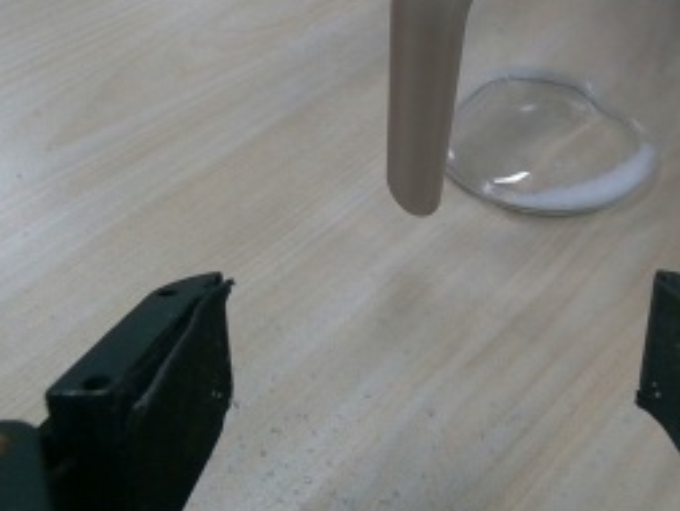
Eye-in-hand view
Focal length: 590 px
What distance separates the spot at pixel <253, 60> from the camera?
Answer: 247 mm.
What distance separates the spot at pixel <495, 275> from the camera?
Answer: 172 mm.
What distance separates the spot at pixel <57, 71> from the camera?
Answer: 246 mm.
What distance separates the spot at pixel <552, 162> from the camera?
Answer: 188 mm.
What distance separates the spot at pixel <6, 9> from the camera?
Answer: 278 mm.
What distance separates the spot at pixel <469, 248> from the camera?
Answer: 179 mm.
